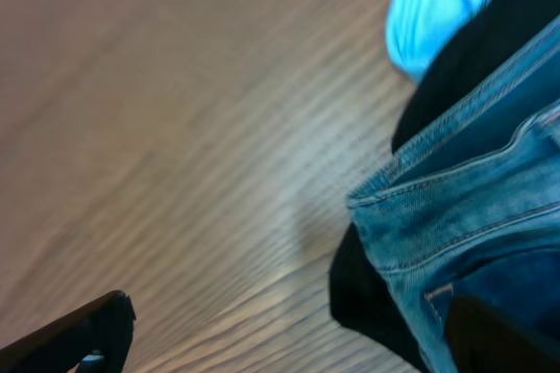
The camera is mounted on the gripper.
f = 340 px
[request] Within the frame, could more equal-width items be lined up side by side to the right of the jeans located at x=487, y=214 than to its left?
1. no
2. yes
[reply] 1.
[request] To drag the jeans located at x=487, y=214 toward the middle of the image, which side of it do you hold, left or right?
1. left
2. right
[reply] 1.
